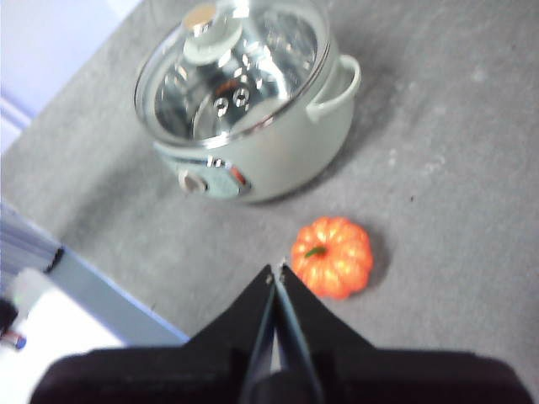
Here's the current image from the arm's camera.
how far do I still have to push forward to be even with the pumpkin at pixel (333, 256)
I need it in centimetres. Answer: About 20.2 cm.
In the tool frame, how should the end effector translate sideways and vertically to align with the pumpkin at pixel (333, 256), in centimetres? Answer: Right by 5.5 cm, down by 10.8 cm.
